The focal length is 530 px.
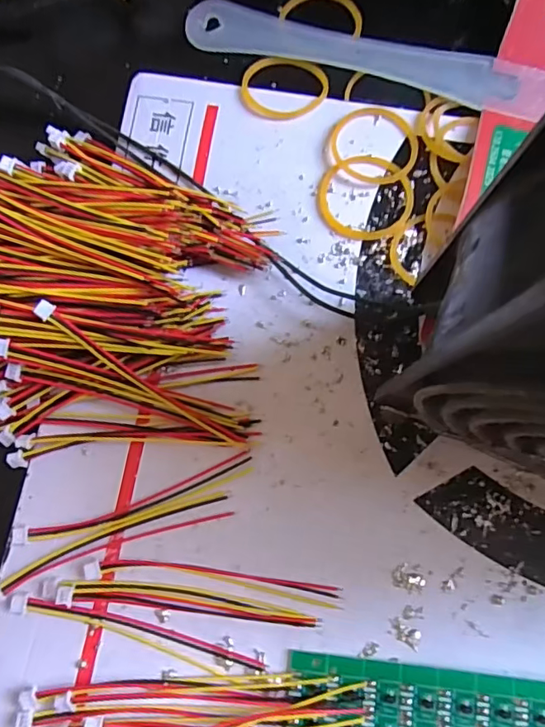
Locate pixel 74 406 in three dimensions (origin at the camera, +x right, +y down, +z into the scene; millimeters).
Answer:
(-61, 13, 162)

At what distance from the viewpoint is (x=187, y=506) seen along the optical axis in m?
0.16

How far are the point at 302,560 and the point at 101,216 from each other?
120 mm

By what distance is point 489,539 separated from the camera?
155 mm

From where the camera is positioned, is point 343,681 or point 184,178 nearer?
point 343,681

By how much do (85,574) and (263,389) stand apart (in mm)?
74

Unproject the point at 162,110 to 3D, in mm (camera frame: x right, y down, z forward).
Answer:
(-39, -89, 185)

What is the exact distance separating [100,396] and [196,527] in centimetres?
5.0

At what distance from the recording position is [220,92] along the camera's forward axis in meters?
0.18

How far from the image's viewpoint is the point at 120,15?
20.1 centimetres

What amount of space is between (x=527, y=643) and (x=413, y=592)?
34mm

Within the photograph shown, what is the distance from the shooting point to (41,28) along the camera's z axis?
0.20 meters

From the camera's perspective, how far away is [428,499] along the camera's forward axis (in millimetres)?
157

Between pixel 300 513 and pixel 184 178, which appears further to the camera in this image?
pixel 184 178

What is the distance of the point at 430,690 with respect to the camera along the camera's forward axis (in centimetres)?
14.3

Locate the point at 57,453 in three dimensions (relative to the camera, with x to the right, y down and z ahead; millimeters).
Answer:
(-65, 27, 160)

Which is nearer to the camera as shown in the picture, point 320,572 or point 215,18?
point 320,572

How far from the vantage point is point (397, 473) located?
15.9cm

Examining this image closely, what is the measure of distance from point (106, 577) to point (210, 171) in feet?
0.44

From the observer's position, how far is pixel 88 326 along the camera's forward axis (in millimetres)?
156

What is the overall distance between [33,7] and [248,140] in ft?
0.32
